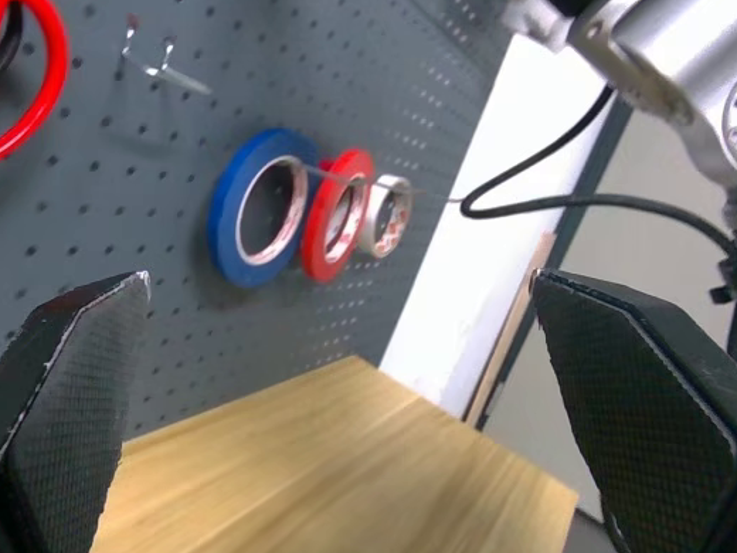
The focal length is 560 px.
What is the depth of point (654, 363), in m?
0.070
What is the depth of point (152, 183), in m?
0.316
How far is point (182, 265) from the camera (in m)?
0.365
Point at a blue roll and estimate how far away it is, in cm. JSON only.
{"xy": [277, 146], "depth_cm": 36.9}
